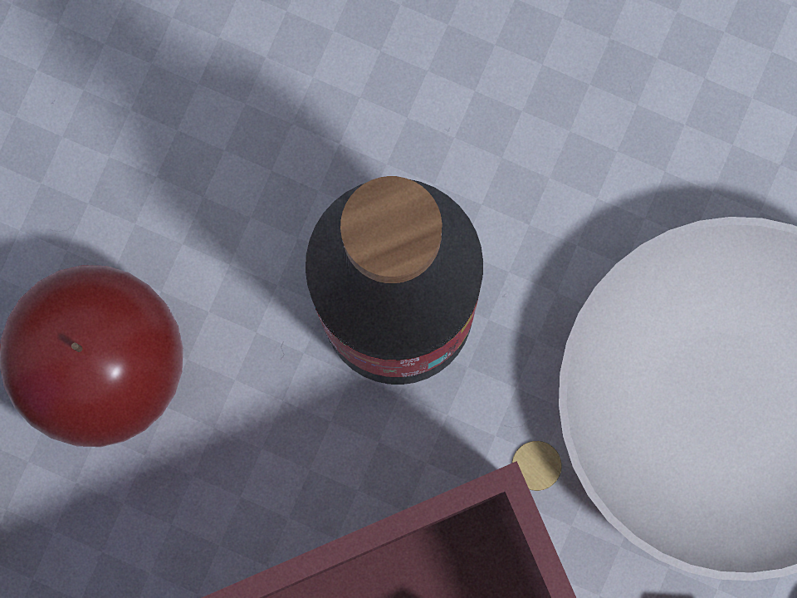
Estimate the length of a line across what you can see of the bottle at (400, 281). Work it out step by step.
Real span ≈ 5.9 cm
Edges: (305, 259), (477, 300)
Span in the image = √((477 − 305)² + (300 − 259)²) = 177 px
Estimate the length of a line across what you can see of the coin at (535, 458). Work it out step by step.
Real span ≈ 1.9 cm
Edges: (526, 443), (552, 484)
Span in the image = √((552 − 526)² + (484 − 443)²) = 49 px
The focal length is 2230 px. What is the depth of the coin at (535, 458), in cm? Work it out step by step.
Depth = focal length × real span ÷ span in the image = 2230 × 1.9 ÷ 49 = 86.5 cm
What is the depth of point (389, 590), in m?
0.87
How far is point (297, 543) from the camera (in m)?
0.88
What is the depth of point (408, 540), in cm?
87.5
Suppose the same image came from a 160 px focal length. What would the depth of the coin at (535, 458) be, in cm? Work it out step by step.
Depth = focal length × real span ÷ span in the image = 160 × 1.9 ÷ 49 = 6.2 cm
